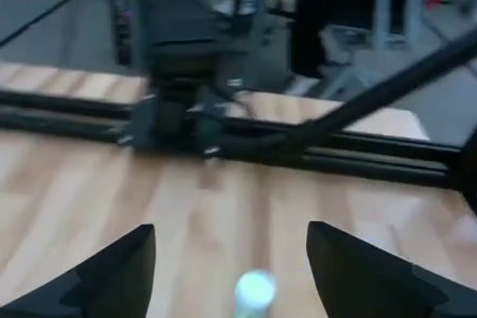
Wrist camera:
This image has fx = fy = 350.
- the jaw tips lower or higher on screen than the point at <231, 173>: lower
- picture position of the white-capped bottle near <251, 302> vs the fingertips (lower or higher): lower
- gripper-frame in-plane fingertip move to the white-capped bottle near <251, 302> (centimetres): right: 2.7; down: 10.7
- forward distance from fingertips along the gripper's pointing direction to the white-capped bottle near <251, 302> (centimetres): 9.8
